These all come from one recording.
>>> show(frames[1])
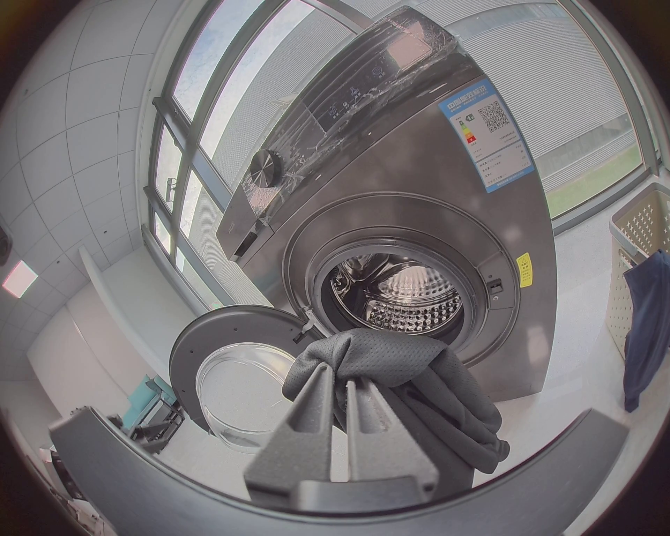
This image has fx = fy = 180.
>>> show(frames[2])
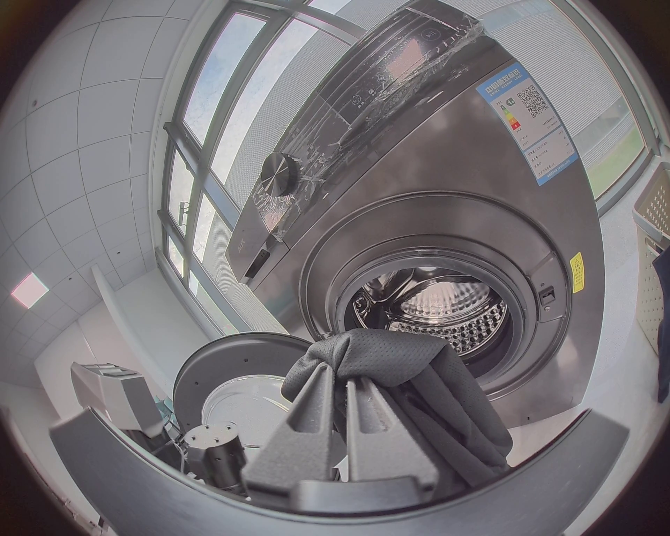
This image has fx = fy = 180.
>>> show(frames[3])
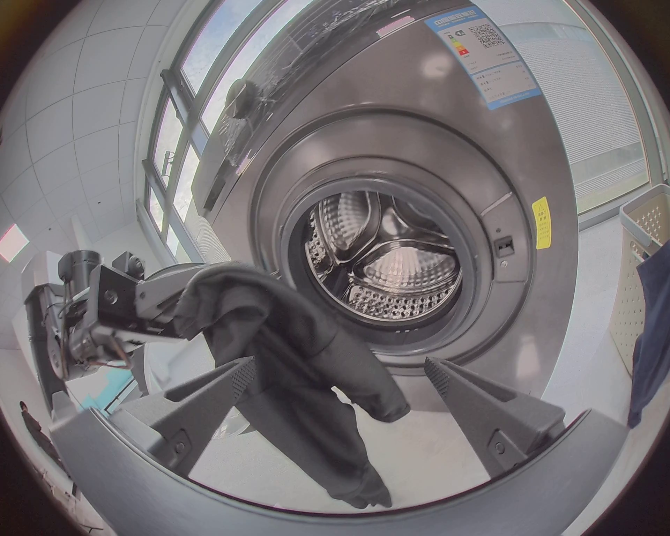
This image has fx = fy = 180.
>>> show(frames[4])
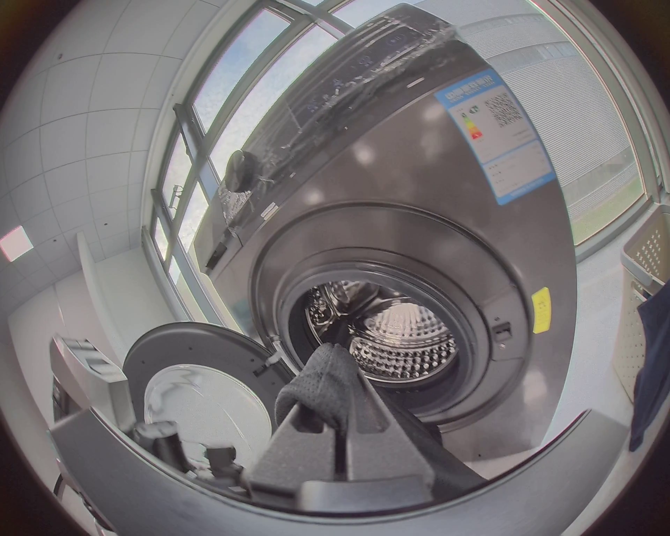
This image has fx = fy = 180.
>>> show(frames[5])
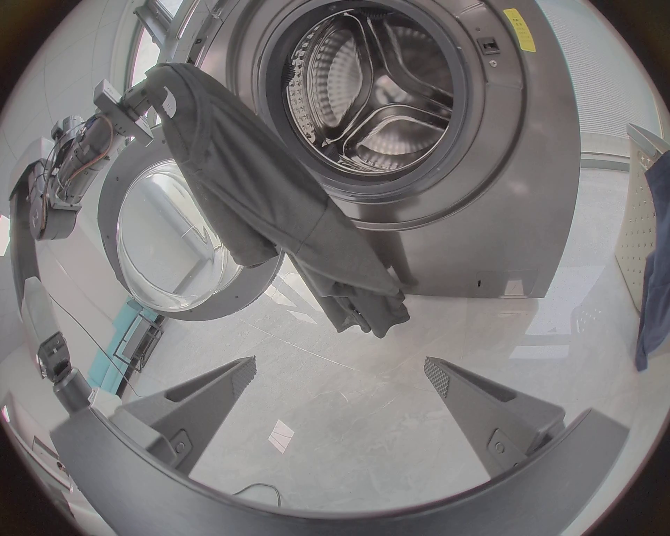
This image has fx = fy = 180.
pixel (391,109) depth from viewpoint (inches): 14.7
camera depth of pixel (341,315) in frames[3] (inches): 16.4
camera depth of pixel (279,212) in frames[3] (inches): 11.0
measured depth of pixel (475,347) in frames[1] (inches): 11.2
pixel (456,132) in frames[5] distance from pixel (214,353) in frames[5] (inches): 46.7
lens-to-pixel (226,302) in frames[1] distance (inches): 97.0
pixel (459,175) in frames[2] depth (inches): 5.7
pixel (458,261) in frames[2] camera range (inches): 7.3
